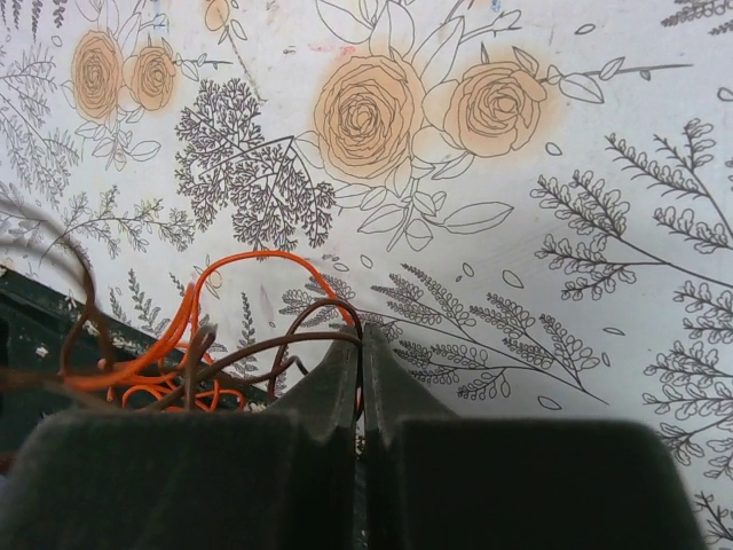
| excess range of the surface at column 91, row 127 relative to the surface at column 338, row 95 | 66 millimeters. |
| the surface at column 416, row 198 camera range | 140 millimeters. |
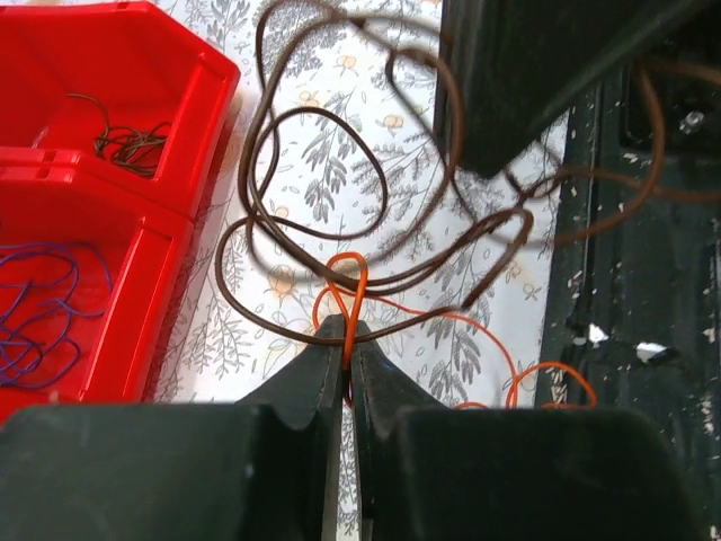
| excess range of the surface at column 504, row 276 relative to the surface at column 443, row 102 | 160 millimeters. |
| the surface at column 462, row 216 camera range | 270 millimeters. |
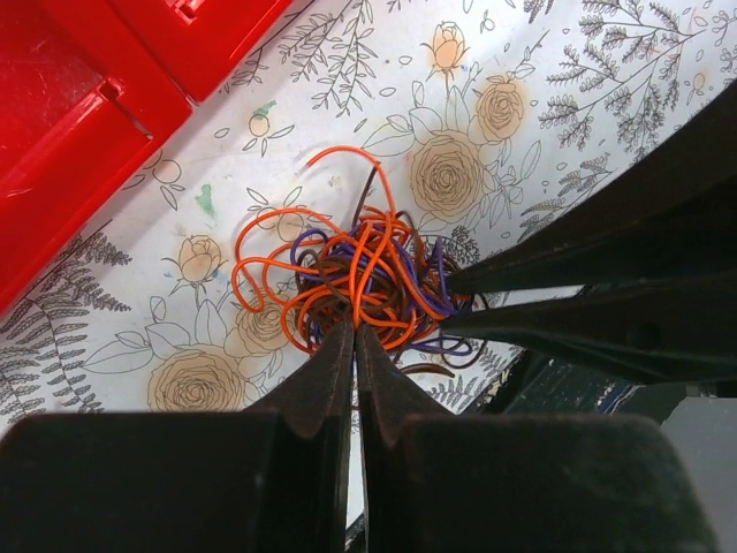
| excess range of the surface at column 616, row 51 relative to the surface at column 248, row 219 | 47 millimeters. |
| the surface at column 693, row 294 camera range | 106 millimeters. |
